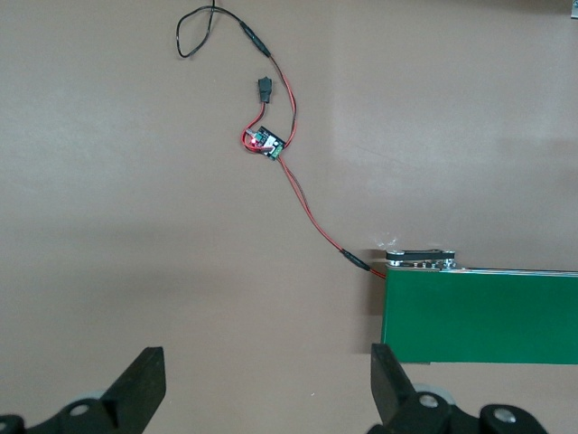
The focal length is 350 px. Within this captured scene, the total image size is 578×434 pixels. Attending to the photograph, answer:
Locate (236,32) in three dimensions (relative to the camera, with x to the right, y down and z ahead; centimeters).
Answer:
(-8.8, -29.9, 55.2)

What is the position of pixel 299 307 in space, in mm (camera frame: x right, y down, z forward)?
(13, 151, 611)

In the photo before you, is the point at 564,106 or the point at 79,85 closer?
the point at 79,85

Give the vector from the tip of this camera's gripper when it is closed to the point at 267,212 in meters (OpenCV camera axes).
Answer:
(-0.030, -0.077, 0.425)

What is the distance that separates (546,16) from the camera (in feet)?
1.874

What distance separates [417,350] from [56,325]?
1.982 ft

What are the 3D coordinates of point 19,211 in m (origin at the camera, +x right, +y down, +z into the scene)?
(-0.445, -0.016, 0.567)

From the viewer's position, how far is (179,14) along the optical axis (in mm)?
545

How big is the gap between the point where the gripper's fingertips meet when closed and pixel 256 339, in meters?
0.475

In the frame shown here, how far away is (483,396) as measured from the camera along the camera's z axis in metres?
0.647

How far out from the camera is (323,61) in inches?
22.19

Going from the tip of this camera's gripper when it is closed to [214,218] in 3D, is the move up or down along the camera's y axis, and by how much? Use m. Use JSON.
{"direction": "up", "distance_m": 0.067}

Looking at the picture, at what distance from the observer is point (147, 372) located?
13.2 cm

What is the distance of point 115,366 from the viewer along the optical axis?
60.6 cm

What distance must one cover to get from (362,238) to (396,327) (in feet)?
0.507

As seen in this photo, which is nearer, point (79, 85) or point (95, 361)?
point (79, 85)

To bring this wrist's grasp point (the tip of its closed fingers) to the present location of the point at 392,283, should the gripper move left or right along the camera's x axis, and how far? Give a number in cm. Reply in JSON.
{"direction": "right", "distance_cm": 16.7}

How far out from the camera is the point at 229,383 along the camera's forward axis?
0.620m

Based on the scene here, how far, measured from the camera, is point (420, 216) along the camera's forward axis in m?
0.602

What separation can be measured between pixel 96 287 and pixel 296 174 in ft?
1.275

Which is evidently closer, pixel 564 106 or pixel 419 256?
pixel 419 256

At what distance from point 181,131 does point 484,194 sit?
523 mm

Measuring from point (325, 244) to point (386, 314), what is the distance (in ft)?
0.487

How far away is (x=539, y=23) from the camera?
572 mm

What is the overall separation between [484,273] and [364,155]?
10.57 inches
